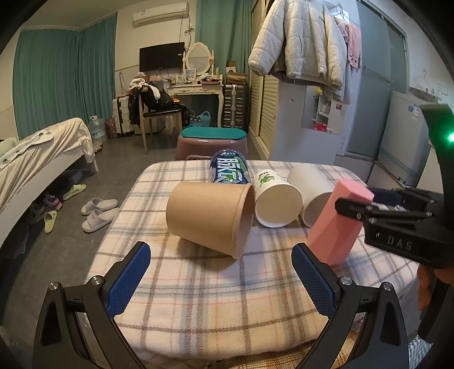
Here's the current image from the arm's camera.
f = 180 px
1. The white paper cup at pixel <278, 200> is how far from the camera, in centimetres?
Roughly 22.9 cm.
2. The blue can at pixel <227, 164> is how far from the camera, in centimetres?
Roughly 27.0 cm.
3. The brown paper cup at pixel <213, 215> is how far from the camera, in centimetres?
Roughly 17.0 cm.
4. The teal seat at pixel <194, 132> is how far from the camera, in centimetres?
Roughly 78.7 cm.
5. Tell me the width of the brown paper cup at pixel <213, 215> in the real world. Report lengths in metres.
Looks like 0.070 m.
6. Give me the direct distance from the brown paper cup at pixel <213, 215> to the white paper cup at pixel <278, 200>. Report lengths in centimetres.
Just about 10.5 cm.
